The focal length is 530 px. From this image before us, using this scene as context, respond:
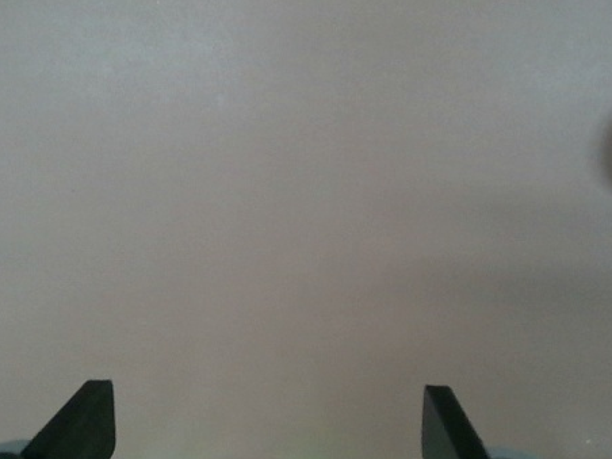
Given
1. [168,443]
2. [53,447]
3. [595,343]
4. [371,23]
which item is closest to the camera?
[53,447]

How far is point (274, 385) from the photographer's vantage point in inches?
27.74

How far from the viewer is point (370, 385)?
0.700m

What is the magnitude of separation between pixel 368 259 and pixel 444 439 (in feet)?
1.776

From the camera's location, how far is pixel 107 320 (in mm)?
695

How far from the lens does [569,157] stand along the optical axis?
2.075 feet

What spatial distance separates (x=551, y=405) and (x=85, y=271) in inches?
25.06

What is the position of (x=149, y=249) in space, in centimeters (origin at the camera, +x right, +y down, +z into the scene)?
(-20.1, 2.6, 67.3)

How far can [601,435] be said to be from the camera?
0.701 metres

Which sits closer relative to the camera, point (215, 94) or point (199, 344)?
point (215, 94)

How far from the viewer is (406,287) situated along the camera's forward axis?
671mm

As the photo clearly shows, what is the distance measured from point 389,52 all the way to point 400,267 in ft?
0.864

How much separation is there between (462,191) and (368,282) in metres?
0.162

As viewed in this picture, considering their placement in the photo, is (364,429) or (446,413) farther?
(364,429)

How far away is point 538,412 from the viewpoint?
69.8 centimetres

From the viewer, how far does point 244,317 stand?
687mm

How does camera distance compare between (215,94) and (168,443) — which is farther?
(168,443)

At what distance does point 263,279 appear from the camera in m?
0.676

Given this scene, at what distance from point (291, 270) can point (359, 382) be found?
17.7 cm

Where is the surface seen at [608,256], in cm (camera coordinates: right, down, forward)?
(37.8, 3.4, 65.4)

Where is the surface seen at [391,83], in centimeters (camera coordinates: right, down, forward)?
(10.2, -17.4, 62.2)

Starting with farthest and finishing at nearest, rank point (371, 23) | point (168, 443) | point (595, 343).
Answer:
point (168, 443) → point (595, 343) → point (371, 23)
